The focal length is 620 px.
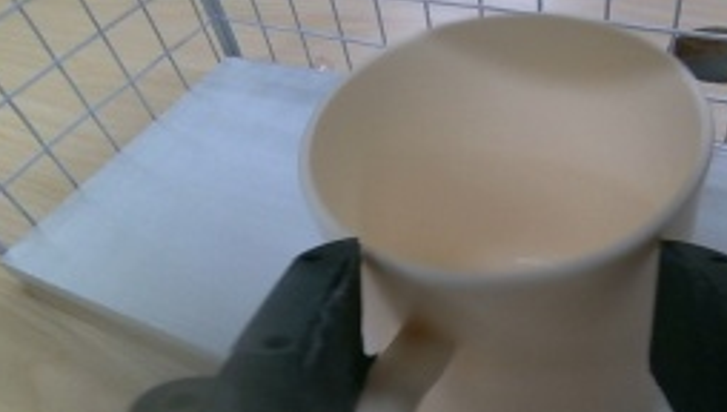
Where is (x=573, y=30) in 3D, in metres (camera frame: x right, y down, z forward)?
(0.057, -0.047, 0.164)

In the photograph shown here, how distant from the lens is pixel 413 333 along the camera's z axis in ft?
0.35

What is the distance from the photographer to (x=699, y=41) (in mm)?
300

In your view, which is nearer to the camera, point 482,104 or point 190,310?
point 482,104

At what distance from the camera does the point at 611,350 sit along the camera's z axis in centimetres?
10.8

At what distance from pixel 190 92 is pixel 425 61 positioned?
0.637 feet

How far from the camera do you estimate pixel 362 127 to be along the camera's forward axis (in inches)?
6.76

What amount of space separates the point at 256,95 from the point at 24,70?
0.20m

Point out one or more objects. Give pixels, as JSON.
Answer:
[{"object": "cream mug", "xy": [508, 261]}]

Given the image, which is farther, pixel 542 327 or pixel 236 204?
pixel 236 204

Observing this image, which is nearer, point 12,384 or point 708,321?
point 708,321

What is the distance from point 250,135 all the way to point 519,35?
0.16 m

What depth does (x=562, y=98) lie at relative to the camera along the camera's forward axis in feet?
0.58

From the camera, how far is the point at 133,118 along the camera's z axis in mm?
360

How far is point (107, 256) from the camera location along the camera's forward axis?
264mm

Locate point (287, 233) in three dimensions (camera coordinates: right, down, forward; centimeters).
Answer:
(-2.8, 1.1, 24.7)

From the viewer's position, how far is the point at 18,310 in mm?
278

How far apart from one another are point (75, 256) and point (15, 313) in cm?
3.7
